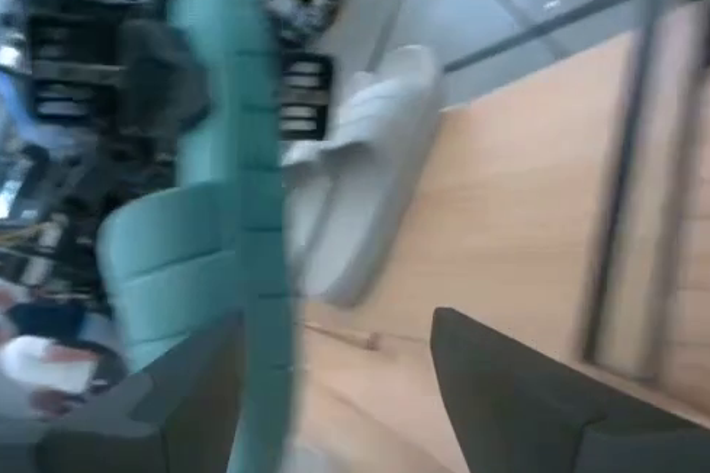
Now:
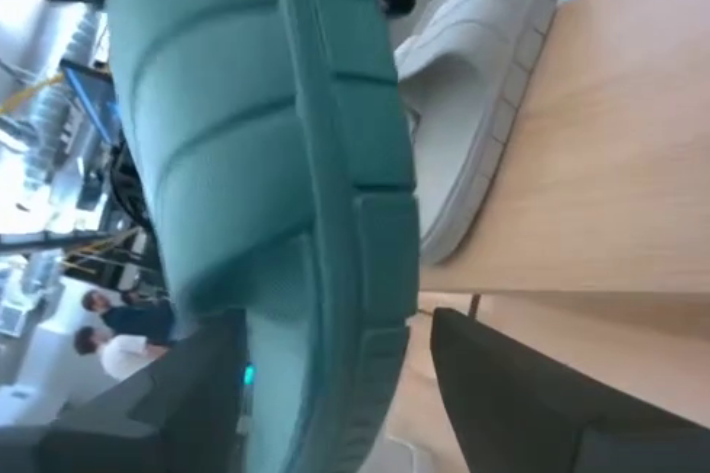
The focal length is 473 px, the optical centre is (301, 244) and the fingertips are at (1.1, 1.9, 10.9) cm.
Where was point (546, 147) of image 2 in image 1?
[429, 226]
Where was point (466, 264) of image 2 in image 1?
[368, 309]
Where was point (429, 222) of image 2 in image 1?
[338, 270]
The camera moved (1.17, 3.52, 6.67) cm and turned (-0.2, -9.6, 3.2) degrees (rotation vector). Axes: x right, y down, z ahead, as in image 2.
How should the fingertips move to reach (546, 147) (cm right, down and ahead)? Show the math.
Same point in image 1: (429, 226)
Lens distortion: small
With the camera's turn undone = (429, 226) rotated by (0.2, 9.6, -3.2) degrees = (518, 213)
Disparity in y = 213 − 147 = 66 px
Pixels from centre = 213 − 244 = -31 px
Depth = (focal length × move down − pixels from centre × move ahead) / disparity = (473 × 3.52 − (-31) × 6.67) / 66 = (1664.96 − (-206.77)) / 66 = 1871.73 / 66 = 28.4 cm
Right of the camera ≈ 14.9 cm
Down from the camera ≈ -5.9 cm
From the fingertips = (right, down, depth) − fingertips = (14.9, -5.9, 28.4) − (1.1, 1.9, 10.9) = (13.8, -7.8, 17.5) cm
Between the fingers? no
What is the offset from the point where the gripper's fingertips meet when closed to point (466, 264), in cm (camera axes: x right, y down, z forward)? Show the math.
Same point in image 1: (368, 309)
Lens distortion: small
With the camera's turn undone = (368, 309) rotated by (0.2, 9.6, -3.2) degrees = (455, 304)
Disparity in y = 304 − 264 = 40 px
Pixels from centre = 304 − 244 = 60 px
Depth = (focal length × move down − pixels from centre × move ahead) / disparity = (473 × 3.52 − 60 × 6.67) / 40 = (1664.96 − 400.2) / 40 = 1264.76 / 40 = 31.6 cm
Right of the camera = (x − centre x) × depth / focal length = (466 − 301) × 31.6 / 473 = 11.0 cm
Down from the camera = (y − centre y) × depth / focal length = (264 − 244) × 31.6 / 473 = 1.3 cm
From the fingertips = (right, down, depth) − fingertips = (11.0, 1.3, 31.6) − (1.1, 1.9, 10.9) = (9.9, -0.6, 20.7) cm
Between the fingers? no
